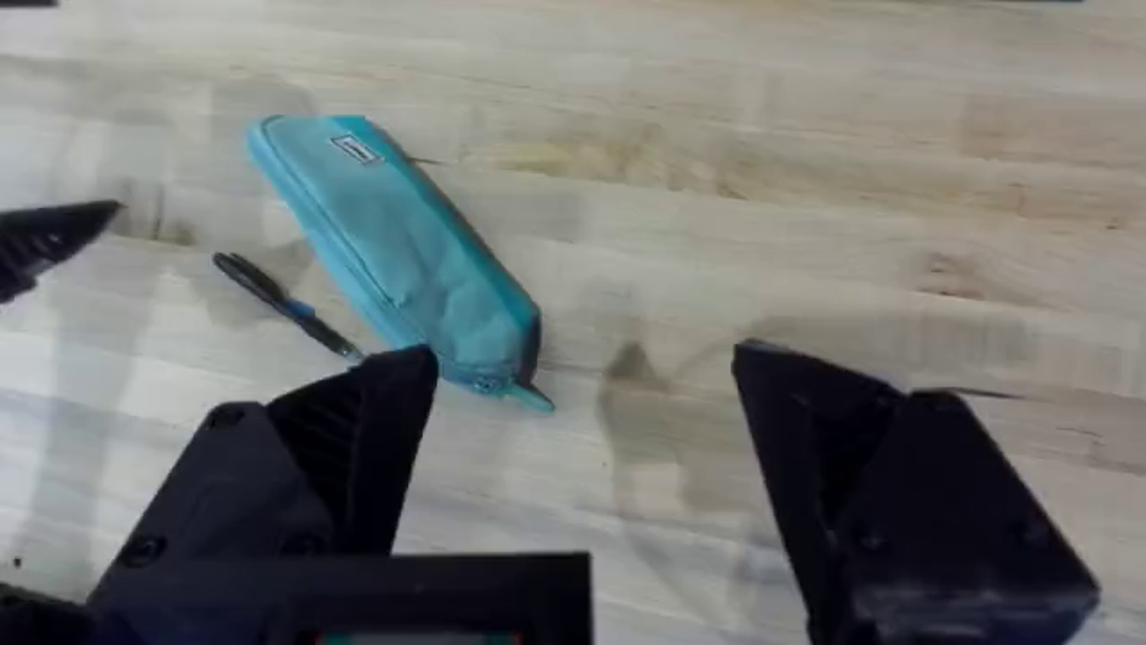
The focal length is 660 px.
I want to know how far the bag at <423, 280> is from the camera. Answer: 39.8 centimeters
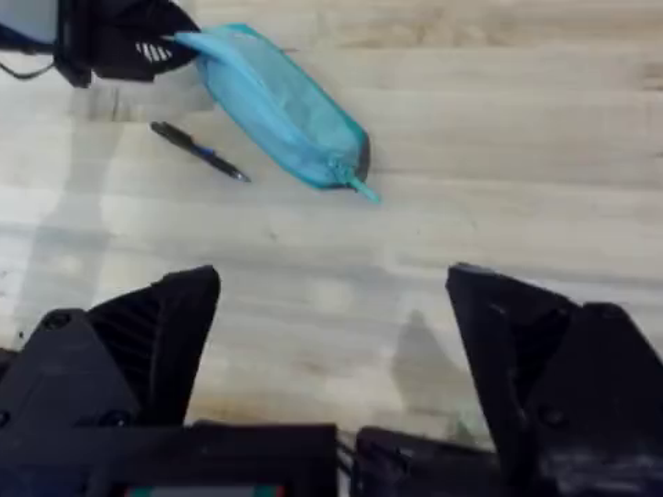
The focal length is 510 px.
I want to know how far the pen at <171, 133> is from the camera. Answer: 57.7 centimeters
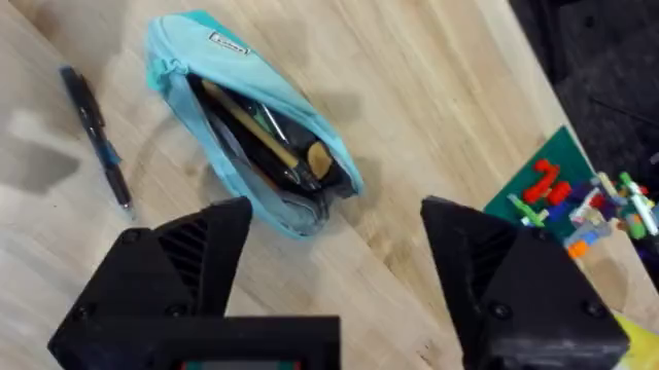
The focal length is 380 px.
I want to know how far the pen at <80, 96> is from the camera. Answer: 32.9 centimeters
